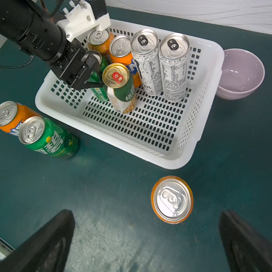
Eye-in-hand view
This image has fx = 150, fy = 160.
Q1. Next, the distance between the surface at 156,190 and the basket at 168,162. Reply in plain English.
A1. About 1.9 in, straight-line.

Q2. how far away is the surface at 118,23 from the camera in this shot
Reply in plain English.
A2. It's 14.7 in away.

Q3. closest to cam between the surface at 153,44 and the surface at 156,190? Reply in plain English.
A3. Going with the surface at 156,190.

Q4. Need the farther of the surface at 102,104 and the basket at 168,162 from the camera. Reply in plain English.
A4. It would be the surface at 102,104.

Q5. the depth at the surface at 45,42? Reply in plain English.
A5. 9.6 in, roughly.

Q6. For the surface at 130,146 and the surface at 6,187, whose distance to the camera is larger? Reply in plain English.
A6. The surface at 6,187 is the farther one.

